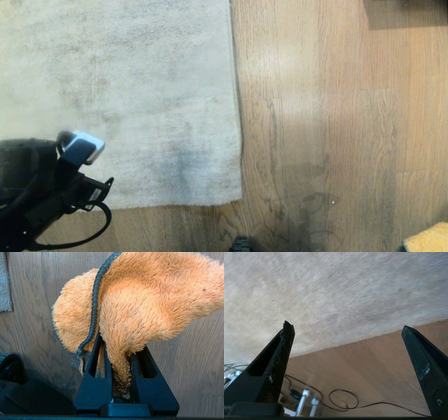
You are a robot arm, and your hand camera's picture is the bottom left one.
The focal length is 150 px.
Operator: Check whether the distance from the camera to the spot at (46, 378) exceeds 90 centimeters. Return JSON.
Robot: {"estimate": false}
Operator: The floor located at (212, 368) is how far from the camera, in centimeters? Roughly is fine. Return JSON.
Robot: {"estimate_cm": 53}
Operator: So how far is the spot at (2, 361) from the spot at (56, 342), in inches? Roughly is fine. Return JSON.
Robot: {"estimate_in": 6}
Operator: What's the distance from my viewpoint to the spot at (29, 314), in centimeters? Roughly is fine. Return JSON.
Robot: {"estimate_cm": 46}
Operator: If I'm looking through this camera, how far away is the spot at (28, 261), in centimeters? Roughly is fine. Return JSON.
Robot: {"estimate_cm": 42}
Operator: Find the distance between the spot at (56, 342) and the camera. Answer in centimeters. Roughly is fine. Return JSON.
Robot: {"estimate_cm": 49}
